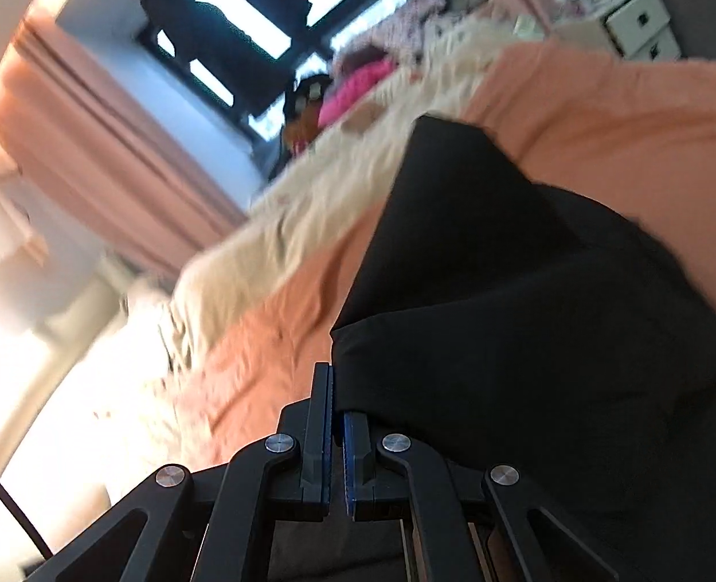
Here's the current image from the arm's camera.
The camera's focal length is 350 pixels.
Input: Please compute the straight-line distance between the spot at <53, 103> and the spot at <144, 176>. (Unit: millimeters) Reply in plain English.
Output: The actual distance between the spot at <53, 103> and the spot at <144, 176> is close to 590 millimeters.
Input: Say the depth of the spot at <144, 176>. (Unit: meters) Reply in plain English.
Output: In this image, the depth of the spot at <144, 176> is roughly 1.191 meters.
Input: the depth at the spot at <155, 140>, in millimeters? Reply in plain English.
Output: The distance between the lens and the spot at <155, 140> is 1124 millimeters.
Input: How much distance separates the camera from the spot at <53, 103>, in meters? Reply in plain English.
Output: Relative to the camera, the spot at <53, 103> sits at a depth of 0.938 meters.
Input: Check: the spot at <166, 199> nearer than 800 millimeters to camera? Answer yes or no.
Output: No
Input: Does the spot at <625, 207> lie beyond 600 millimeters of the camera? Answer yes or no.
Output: No
